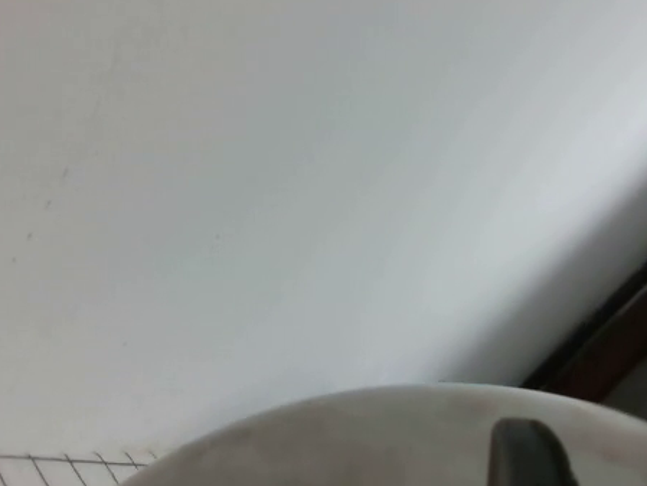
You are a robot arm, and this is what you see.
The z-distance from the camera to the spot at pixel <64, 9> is 34.4 centimetres.
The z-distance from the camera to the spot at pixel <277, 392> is 74.8 centimetres.
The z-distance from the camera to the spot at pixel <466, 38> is 55.3 centimetres.
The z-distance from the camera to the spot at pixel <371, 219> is 64.1 centimetres.
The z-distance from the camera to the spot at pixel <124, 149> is 42.7 centimetres.
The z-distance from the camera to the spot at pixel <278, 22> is 42.9 centimetres.
